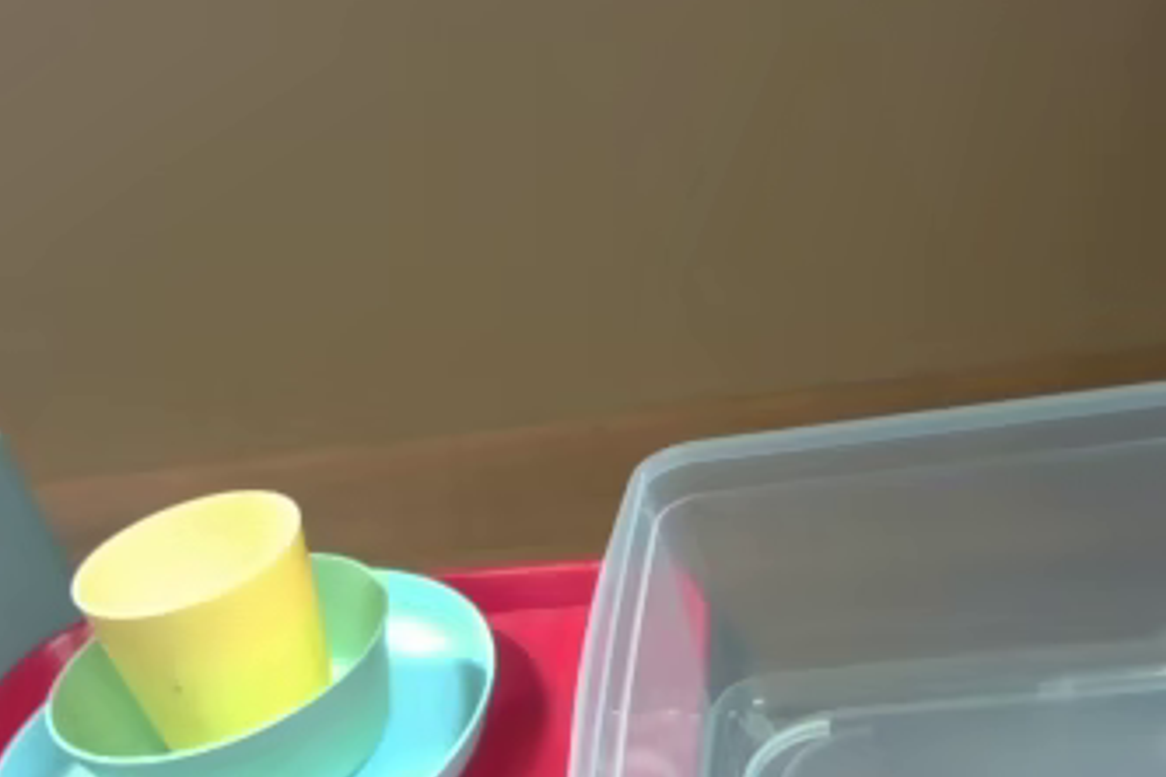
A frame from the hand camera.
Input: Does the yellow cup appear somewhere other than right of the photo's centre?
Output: yes
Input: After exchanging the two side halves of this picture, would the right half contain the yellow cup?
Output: yes
